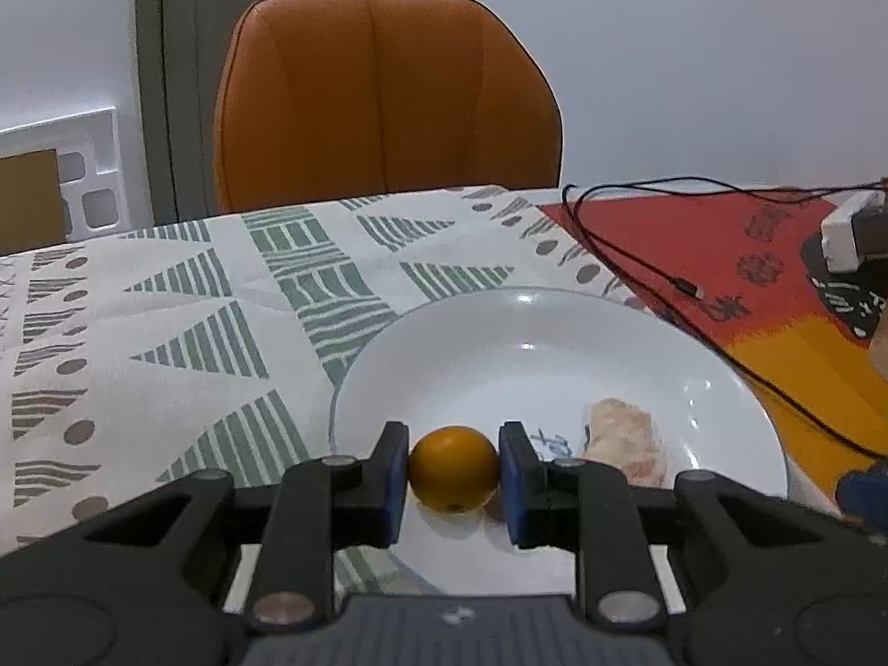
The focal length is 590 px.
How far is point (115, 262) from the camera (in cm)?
38.0
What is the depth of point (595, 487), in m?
0.10
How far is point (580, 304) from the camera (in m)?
0.33
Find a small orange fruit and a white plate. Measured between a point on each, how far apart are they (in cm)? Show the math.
Small orange fruit: at (452, 469), depth ≈ 12.9 cm
White plate: at (487, 359), depth ≈ 31.1 cm
Gap in the image plane ≈ 1.8 cm
Depth gap = 31.1 − 12.9 = 18.2 cm
Distance = √(gap in the image plane² + depth gap²) = √(1.8² + 18.2²) = 18.3 cm
